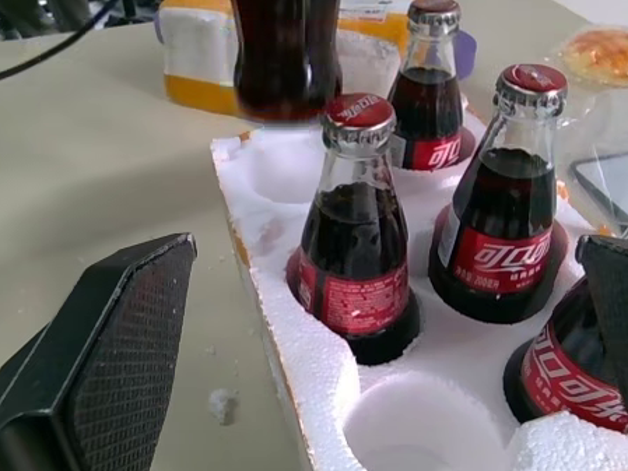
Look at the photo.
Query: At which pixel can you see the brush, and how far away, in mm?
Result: I can't answer that: there isn't a brush in the photo.
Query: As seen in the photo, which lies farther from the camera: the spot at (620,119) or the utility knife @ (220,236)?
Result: I don't see the utility knife anywhere in the frame.
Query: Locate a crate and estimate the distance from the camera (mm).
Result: (451,445), 242 mm
